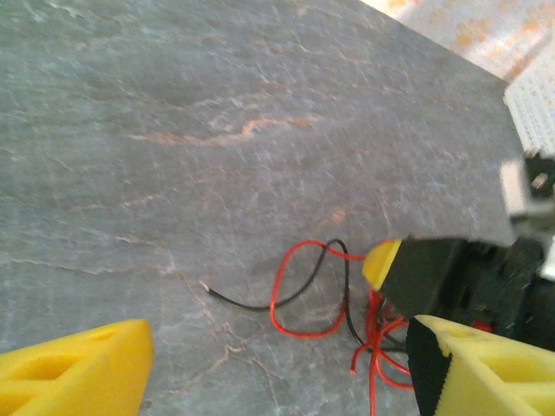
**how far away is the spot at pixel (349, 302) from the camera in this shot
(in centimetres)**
Approximately 28.6cm.

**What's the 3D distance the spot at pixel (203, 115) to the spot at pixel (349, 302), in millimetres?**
Approximately 199mm.

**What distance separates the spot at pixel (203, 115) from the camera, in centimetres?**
Approximately 28.6cm.

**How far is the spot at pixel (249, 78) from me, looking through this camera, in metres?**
Approximately 0.326m.

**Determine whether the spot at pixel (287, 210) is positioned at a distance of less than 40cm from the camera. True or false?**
True.

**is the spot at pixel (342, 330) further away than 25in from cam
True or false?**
False.

